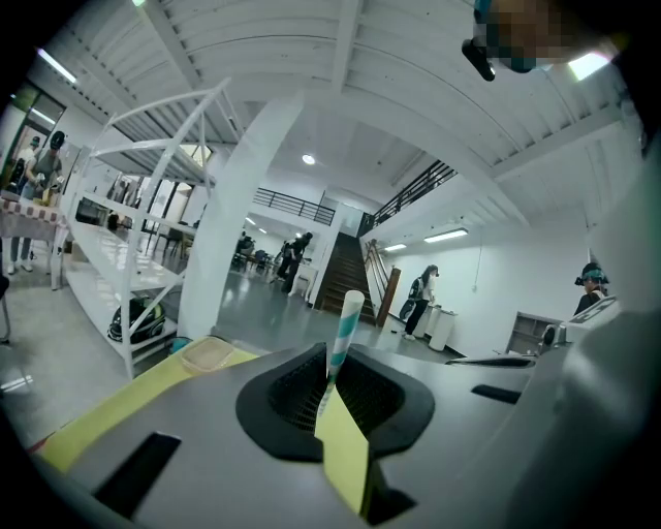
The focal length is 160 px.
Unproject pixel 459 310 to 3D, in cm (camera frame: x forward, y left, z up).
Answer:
(247.6, -254.9, -89.5)

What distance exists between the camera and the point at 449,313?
7.603 feet

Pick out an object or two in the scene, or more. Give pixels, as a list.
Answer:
- teal-and-white striped straw (346, 330)

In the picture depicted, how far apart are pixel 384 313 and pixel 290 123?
334.6 centimetres

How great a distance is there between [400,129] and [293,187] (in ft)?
20.314

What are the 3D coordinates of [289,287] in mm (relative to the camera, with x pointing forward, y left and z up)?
(3439, 891, -515)

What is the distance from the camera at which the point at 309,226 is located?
262.38 inches

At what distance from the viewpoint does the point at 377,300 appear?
3779 mm

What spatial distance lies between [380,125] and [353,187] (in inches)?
215.69

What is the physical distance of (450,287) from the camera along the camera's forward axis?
2856mm

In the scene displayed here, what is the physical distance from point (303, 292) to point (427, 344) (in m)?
2.950

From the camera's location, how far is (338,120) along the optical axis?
12.398ft

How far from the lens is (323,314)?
2747 mm

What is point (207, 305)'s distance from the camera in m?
1.000

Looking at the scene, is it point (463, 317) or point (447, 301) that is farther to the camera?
point (447, 301)

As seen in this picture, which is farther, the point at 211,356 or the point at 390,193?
the point at 390,193

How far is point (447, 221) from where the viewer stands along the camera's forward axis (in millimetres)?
2812
